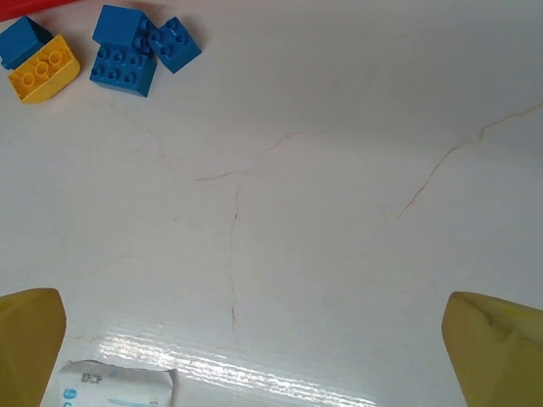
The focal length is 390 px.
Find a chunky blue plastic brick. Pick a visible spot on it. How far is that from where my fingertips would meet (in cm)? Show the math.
Where the fingertips would meet: at (254, 309), depth ≈ 9.4 cm
Chunky blue plastic brick: at (25, 35), depth ≈ 33.5 cm
Forward = object depth - fingertip depth = 33.5 - 9.4 = 24.1 cm
Right of the fingertips ≈ -19.8 cm
Down from the fingertips ≈ -15.4 cm
Distance = √(forward² + right² + down²) = √(24.1² + (-19.8)² + (-15.4)²) = 34.8 cm
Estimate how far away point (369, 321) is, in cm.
27.4
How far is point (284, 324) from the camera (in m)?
0.286
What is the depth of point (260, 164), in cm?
30.6
